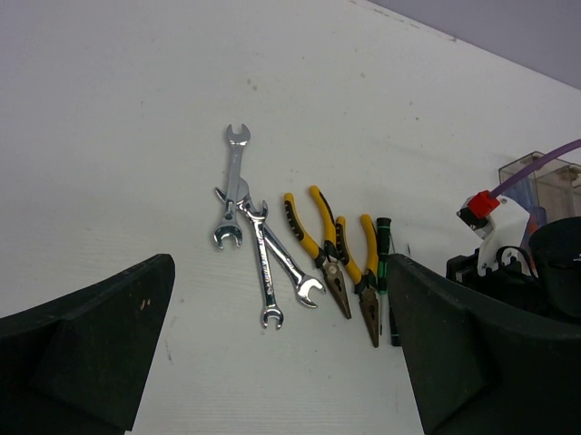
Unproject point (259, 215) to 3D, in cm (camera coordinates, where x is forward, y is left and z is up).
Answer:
(40.7, 3.8, 0.8)

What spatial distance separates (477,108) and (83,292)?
66.8 cm

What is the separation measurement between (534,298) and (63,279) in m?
0.414

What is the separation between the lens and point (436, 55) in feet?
1.994

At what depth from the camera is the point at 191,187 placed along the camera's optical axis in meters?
0.394

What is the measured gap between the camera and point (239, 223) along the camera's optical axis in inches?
15.80

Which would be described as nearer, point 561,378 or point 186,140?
point 561,378

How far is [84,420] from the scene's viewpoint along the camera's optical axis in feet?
0.289

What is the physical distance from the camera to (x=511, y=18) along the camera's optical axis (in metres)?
0.605

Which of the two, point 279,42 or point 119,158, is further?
point 279,42

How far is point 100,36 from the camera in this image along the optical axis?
1.342ft

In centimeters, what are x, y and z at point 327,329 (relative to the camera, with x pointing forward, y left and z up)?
(40.1, -3.9, -12.1)

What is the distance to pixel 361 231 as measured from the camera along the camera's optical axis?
45.4 cm

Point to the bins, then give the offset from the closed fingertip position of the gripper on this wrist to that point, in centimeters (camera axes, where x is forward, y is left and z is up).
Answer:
(545,177), offset (43.5, -42.7, 9.2)

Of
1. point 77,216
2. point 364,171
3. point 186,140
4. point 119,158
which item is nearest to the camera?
point 77,216

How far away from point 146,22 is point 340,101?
0.270 m

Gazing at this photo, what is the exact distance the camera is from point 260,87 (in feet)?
1.521

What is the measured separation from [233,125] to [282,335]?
0.255m
